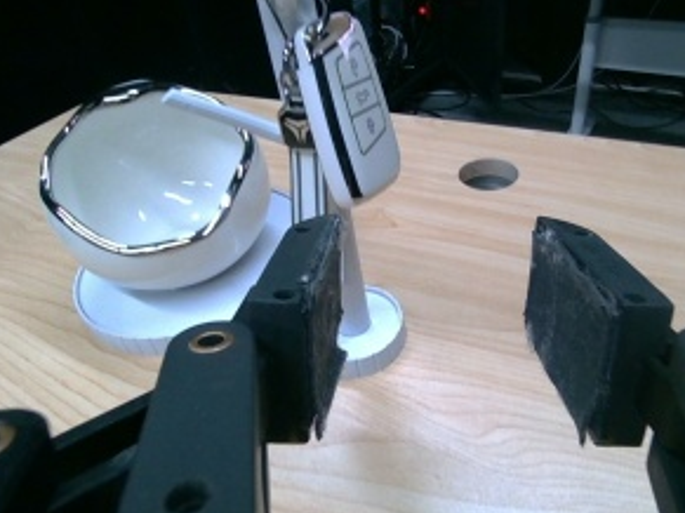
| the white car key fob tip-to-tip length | 6.3 cm |
